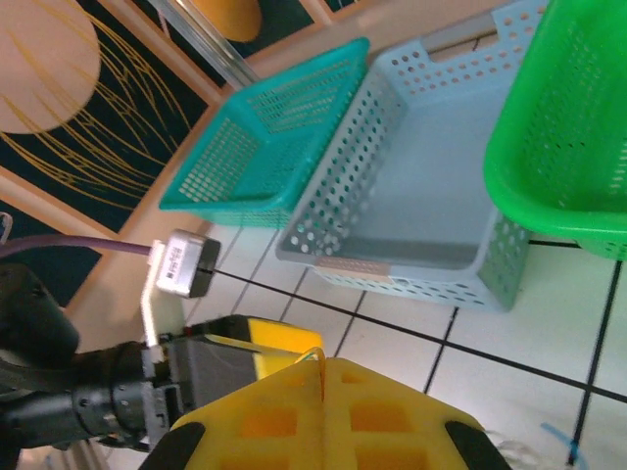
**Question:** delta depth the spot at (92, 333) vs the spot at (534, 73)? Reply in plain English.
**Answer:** The difference in camera distance, the spot at (92, 333) minus the spot at (534, 73), is 15.6 inches.

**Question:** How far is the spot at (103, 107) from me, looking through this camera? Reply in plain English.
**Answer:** In camera coordinates, the spot at (103, 107) has a depth of 25.7 inches.

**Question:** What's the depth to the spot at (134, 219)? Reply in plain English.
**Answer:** From where the picture was taken, the spot at (134, 219) is about 27.6 inches away.

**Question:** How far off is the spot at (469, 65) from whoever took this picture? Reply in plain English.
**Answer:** The spot at (469, 65) appears at a camera distance of 16.6 inches.

